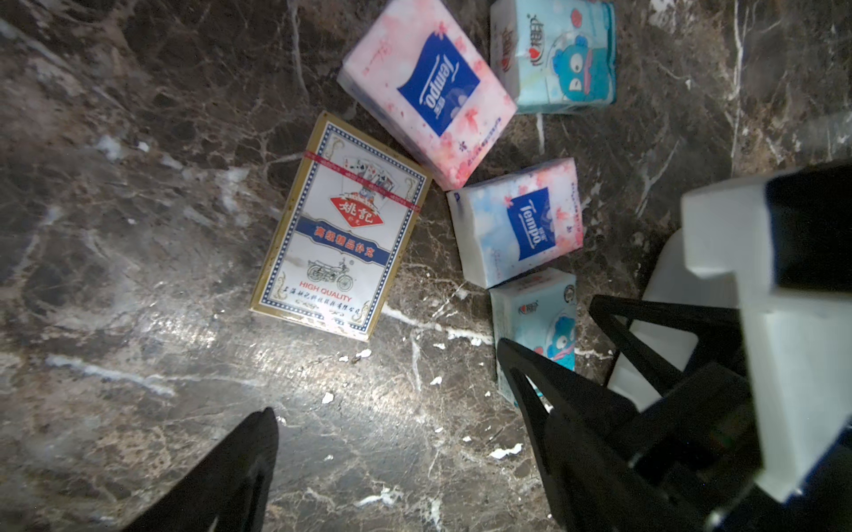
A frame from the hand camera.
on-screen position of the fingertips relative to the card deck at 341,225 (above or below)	Below
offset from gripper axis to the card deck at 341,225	Left by 4 cm and up by 4 cm
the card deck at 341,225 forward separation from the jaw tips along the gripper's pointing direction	7 cm
